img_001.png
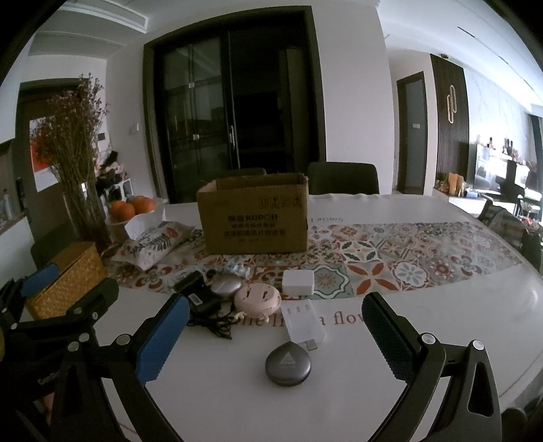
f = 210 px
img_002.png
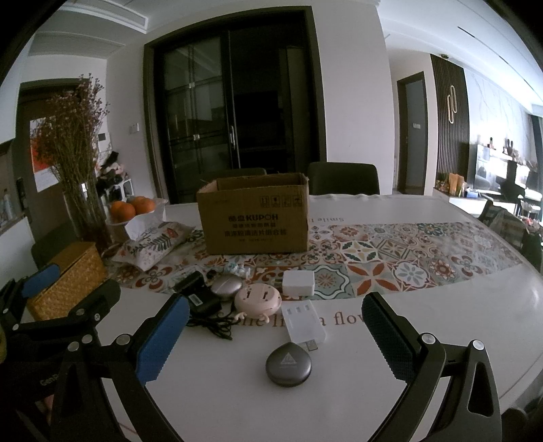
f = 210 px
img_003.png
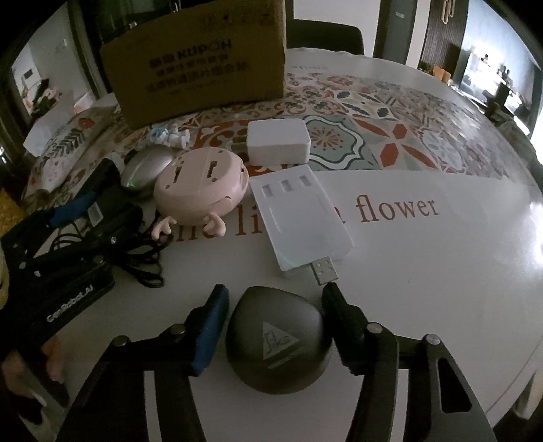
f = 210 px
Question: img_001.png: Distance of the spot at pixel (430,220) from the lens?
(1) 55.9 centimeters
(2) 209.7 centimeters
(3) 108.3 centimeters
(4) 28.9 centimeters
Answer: (1) 55.9 centimeters

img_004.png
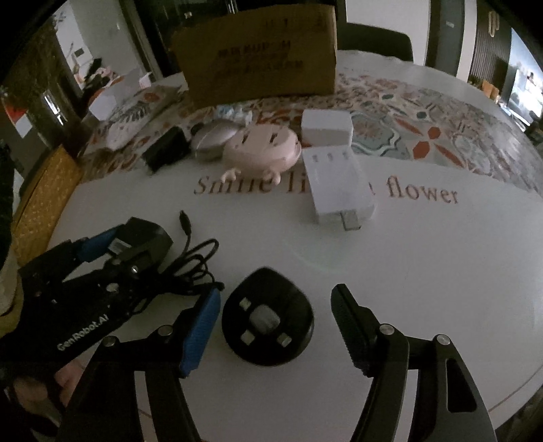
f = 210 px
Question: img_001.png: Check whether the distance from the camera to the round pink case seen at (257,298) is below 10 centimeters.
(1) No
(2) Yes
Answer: (1) No

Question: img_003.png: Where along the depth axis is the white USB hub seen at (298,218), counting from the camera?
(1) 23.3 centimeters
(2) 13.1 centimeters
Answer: (2) 13.1 centimeters

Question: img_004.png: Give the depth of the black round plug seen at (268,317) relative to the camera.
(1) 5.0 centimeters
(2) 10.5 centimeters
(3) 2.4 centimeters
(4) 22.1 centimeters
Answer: (2) 10.5 centimeters

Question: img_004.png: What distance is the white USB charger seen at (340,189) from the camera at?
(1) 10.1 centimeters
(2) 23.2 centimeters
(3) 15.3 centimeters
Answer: (3) 15.3 centimeters

